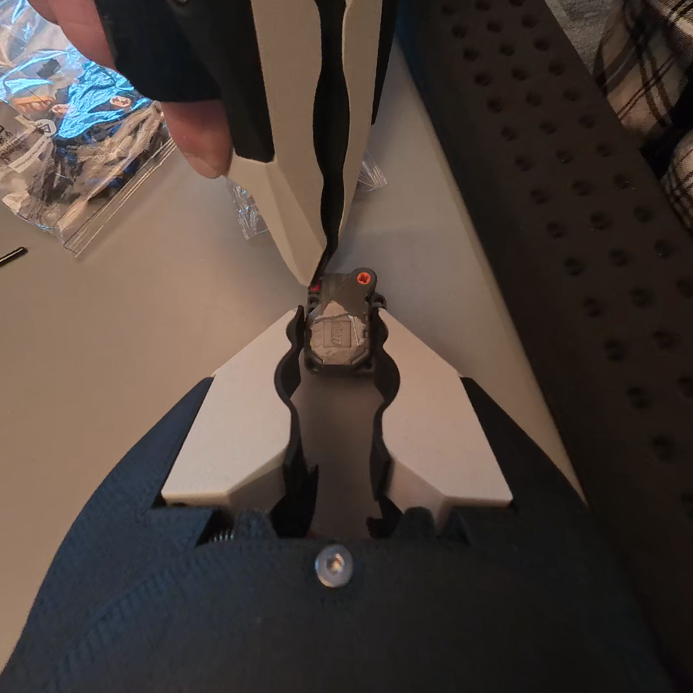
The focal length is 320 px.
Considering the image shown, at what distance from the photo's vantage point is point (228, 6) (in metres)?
0.07

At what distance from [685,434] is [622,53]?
0.22 metres

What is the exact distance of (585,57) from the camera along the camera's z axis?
361 mm

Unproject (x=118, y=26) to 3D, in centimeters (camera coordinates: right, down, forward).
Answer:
(-5.3, -7.4, 7.1)

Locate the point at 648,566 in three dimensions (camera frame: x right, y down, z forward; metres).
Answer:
(0.119, 0.087, 0.129)

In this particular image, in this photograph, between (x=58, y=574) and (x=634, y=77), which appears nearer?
(x=58, y=574)

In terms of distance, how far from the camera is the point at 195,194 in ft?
0.63

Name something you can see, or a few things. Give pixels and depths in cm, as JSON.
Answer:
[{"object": "thin black axle", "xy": [4, 259], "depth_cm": 17.5}, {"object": "white table", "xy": [124, 377], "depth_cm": 16.0}, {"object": "grey lego motor block", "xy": [338, 336], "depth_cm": 14.3}, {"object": "dark perforated panel", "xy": [571, 214], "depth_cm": 16.8}, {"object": "small red pin", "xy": [316, 286], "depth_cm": 15.4}]

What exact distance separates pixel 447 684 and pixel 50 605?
2.29 inches

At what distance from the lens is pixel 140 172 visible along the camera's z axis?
196 millimetres

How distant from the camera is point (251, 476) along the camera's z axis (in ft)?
0.21

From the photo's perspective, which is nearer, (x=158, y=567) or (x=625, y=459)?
(x=158, y=567)

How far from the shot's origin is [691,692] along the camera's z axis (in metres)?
0.12

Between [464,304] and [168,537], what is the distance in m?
0.16

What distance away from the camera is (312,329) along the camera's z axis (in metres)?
0.14

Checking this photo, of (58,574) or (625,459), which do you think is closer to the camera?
(58,574)

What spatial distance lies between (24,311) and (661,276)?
33.2cm

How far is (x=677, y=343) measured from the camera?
0.15 metres
